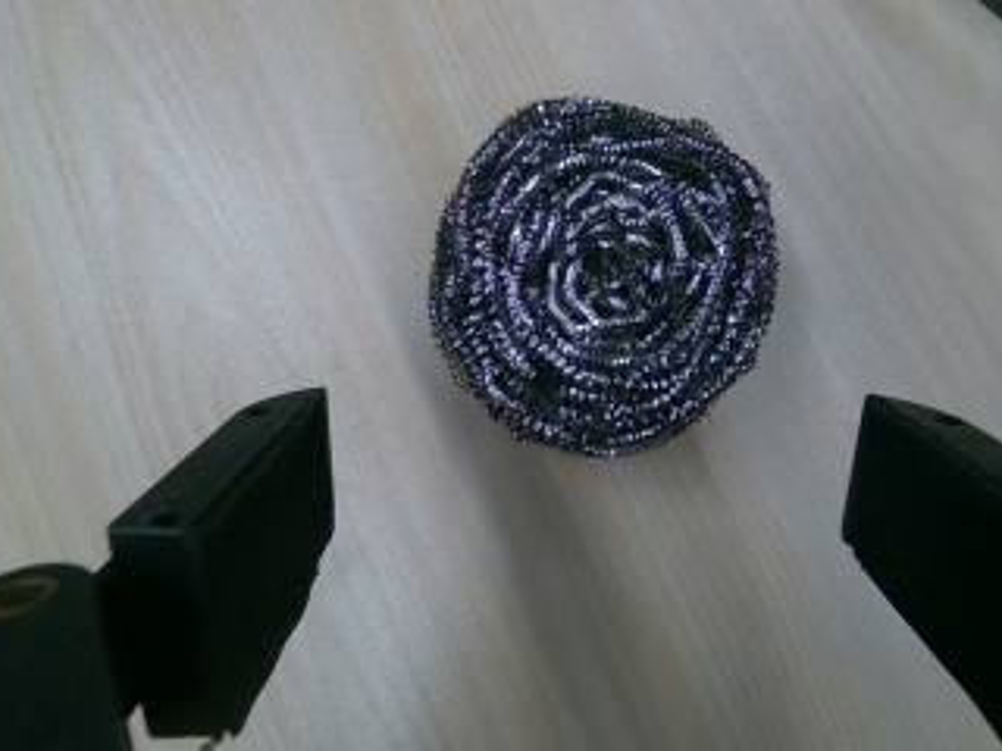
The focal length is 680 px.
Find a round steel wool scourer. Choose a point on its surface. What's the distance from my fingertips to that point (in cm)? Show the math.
Where the fingertips would meet: pixel (575, 414), depth ≈ 11.2 cm
Round steel wool scourer: pixel (602, 273), depth ≈ 10.4 cm
Forward = object depth − fingertip depth = 10.4 − 11.2 = -0.8 cm
Right of the fingertips ≈ 0.3 cm
Down from the fingertips ≈ -2.2 cm
Straight-line distance = √(forward² + right² + down²) = √((-0.8)² + 0.3² + (-2.2)²) = 2.4 cm
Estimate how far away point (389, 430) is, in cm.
14.4
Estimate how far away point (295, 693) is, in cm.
14.3
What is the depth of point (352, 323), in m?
0.145
